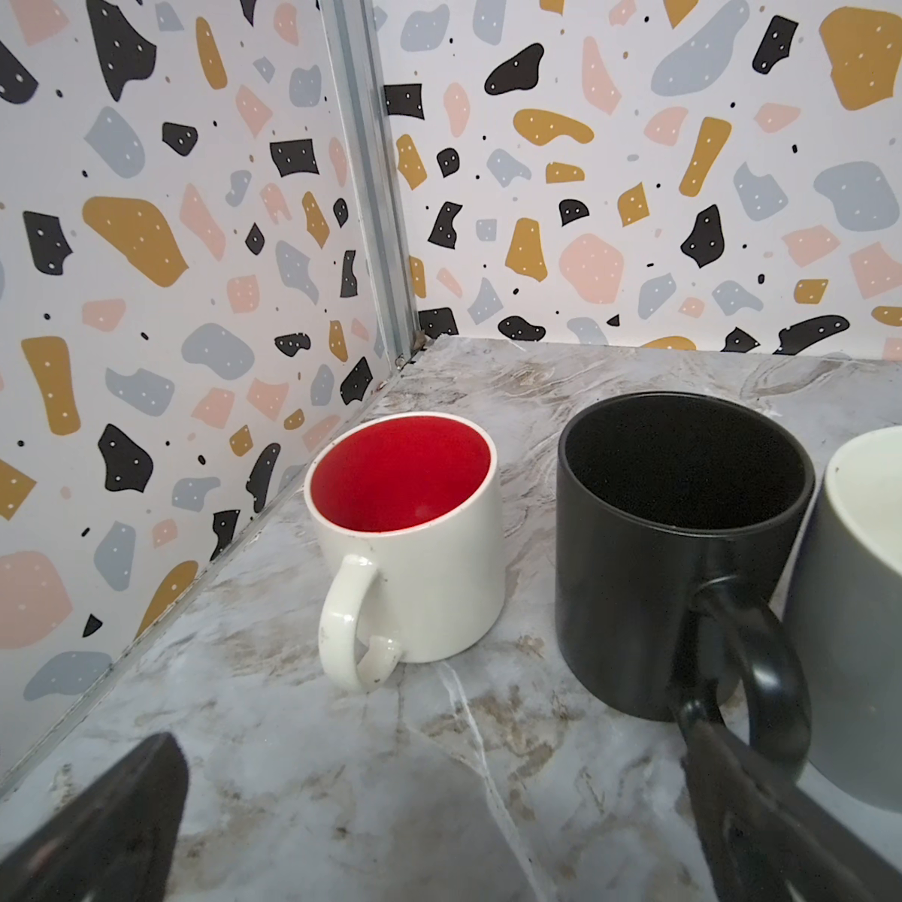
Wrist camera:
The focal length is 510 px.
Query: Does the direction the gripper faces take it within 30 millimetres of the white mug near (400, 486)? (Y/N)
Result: N
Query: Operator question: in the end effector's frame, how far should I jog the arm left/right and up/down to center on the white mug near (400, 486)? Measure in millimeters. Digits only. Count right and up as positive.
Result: -20, -37
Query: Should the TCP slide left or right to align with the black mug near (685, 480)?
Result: right
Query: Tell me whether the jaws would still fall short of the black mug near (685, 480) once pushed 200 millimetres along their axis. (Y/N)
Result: N
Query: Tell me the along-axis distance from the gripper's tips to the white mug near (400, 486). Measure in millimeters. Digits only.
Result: 167
